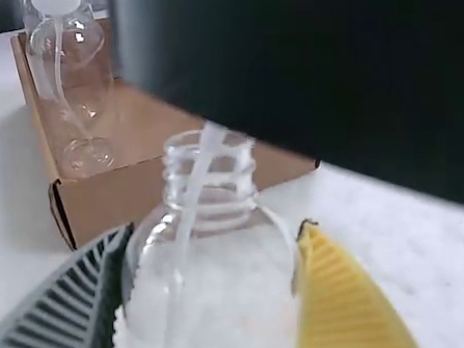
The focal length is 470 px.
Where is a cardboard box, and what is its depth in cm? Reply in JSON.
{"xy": [89, 206], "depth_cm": 24.0}
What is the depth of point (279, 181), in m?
0.29
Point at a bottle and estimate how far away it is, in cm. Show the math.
Location: (71, 71)
Endpoints: (27, 50), (102, 34)
Size in pixels = sqrt((102 - 27)^2 + (50 - 34)^2) = 77 px
Actual size ≈ 4.2 cm
Depth = focal length * actual size / size in pixels = 470 * 4.2 / 77 = 25.6 cm
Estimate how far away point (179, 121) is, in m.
0.35
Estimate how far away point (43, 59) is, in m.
0.26
